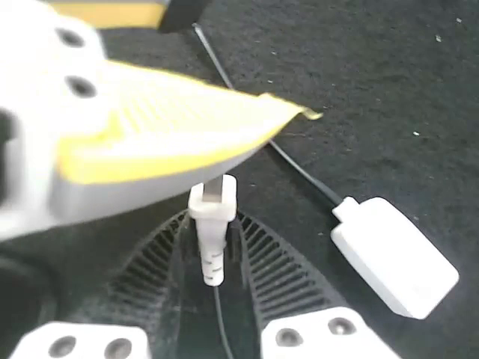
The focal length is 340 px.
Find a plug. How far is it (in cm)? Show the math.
Pixel: (409, 274)
Edges: (363, 278), (417, 228)
Size in pixels = √((417 − 363)² + (278 − 228)²) = 74 px
Real size ≈ 3.3 cm
Depth = focal length × real size ÷ size in pixels = 340 × 3.3 ÷ 74 = 15.2 cm
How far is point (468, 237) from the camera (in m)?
0.172
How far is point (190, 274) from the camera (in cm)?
15.6
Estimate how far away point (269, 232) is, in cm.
11.1
